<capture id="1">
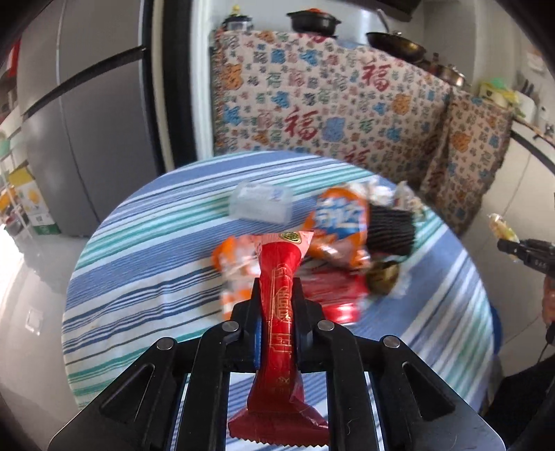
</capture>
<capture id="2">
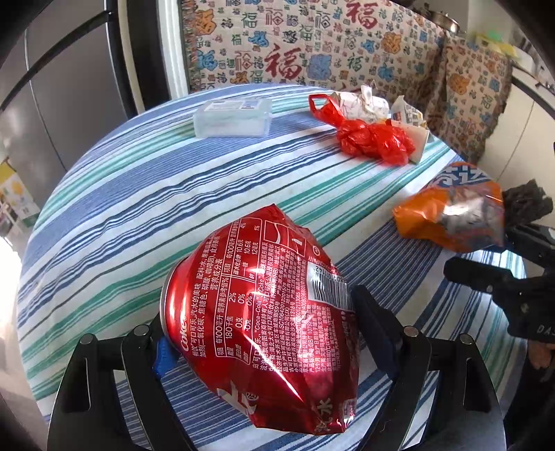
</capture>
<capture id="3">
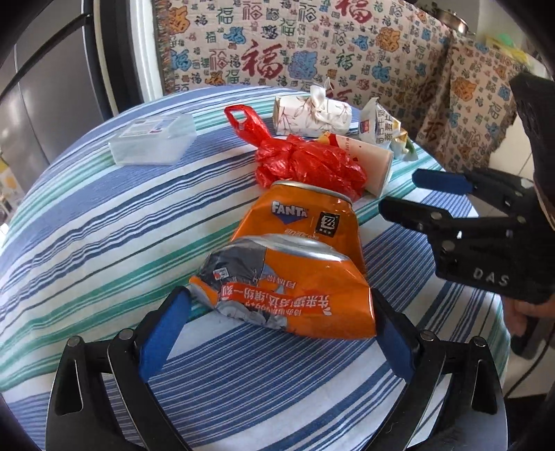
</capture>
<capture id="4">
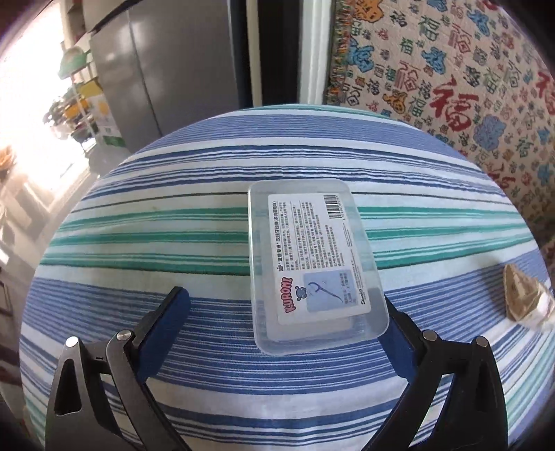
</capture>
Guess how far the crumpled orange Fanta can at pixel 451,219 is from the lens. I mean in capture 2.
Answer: 4 inches.
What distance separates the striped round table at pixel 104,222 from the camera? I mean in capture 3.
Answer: 5 inches.
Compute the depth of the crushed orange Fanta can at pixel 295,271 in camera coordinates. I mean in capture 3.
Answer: 3 inches.
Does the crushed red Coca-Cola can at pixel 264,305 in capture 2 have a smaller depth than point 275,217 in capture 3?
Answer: Yes.
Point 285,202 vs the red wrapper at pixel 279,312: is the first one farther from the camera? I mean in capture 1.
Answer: Yes.
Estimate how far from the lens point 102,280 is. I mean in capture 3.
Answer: 4 inches.
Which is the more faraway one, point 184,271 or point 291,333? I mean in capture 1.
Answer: Point 184,271.
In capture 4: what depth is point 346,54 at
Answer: 12 inches.
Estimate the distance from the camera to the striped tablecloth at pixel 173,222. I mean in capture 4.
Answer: 5 inches.
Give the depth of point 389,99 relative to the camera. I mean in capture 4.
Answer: 14 inches.
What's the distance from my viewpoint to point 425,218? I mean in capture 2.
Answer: 5 inches.
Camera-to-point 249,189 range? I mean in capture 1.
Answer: 12 inches.
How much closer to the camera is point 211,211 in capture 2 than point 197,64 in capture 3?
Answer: 10 inches.
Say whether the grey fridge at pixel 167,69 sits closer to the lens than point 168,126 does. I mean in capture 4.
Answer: Yes.
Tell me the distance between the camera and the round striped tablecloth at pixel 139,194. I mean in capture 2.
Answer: 6 inches.
